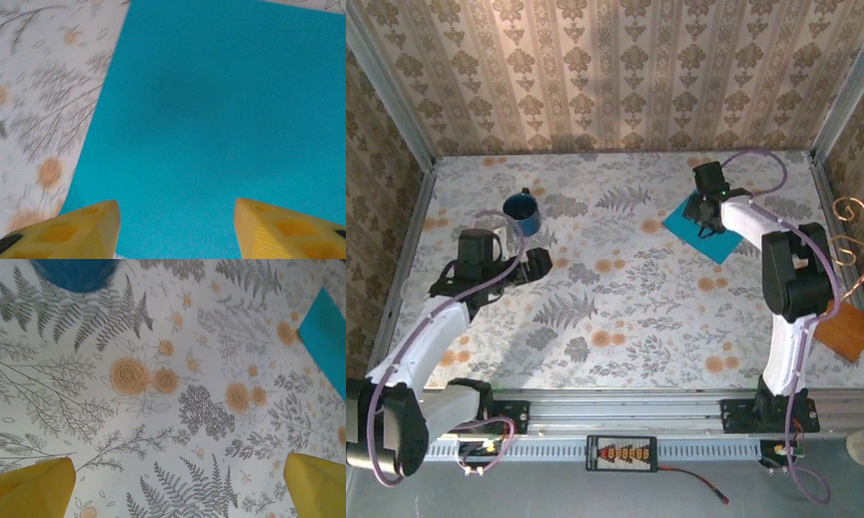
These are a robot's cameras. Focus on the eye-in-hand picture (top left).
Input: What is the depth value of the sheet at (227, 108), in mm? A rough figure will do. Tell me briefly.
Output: Around 137 millimeters.
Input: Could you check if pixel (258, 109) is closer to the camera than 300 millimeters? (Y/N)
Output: Y.
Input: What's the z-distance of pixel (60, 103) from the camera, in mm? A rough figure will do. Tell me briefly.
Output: Roughly 163 millimeters from the viewpoint.
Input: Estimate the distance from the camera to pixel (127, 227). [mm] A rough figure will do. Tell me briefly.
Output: Depth: 145 millimeters.
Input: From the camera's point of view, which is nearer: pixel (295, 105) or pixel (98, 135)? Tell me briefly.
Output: Closer: pixel (295, 105)
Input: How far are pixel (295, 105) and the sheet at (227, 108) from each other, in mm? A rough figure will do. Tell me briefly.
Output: ~41 millimeters
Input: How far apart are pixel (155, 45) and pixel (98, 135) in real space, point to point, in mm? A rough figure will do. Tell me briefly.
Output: Around 77 millimeters.
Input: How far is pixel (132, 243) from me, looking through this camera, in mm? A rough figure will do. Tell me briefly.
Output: 144 millimeters, roughly.
